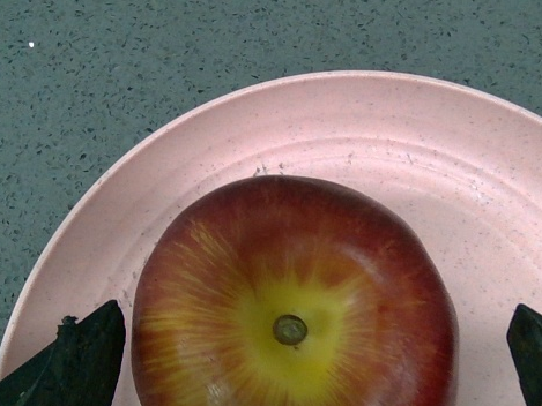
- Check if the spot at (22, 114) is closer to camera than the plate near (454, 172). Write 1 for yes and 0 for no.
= 0
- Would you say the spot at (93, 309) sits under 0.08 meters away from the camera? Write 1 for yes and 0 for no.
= 0
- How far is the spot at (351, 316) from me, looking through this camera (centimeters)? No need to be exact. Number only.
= 9
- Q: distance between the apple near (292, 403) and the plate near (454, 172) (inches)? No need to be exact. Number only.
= 5
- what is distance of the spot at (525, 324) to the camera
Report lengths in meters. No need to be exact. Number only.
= 0.09
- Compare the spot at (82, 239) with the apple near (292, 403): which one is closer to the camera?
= apple near (292, 403)
